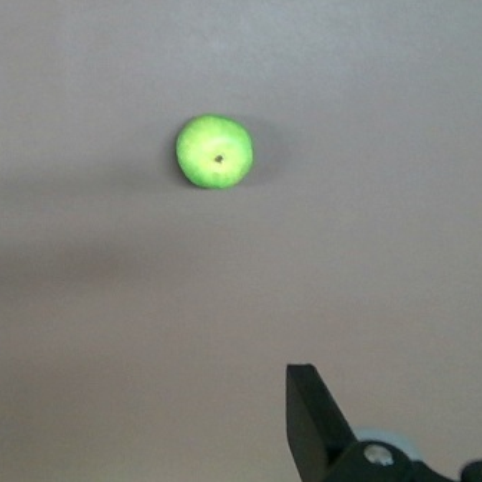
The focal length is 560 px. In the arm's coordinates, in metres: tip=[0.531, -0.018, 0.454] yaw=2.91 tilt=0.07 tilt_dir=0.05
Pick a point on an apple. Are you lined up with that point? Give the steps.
Apple: at (215, 152)
Where the gripper would land: (172, 172)
Offset right in the image ≈ 0.046 m
Offset up in the image ≈ 0.027 m
Image right, in the arm's axes = (cos(yaw), sin(yaw)) = (cos(2.91), sin(2.91)) = (-0.973, 0.230)
Image up, in the arm's axes = (-sin(yaw), cos(yaw)) = (-0.230, -0.973)
Move = offset right * image right + offset up * image up = 0.046 * (-0.973, 0.230) + 0.027 * (-0.230, -0.973) = (-0.051, -0.016) m
Goal = tip + move = (0.531, -0.018) + (-0.051, -0.016) = (0.480, -0.034) m
Length of the move = sqrt((-0.051)^2 + (-0.016)^2) = 0.053 m
Lined up (within 0.02 m)? 0.053 >= 0.02, so no
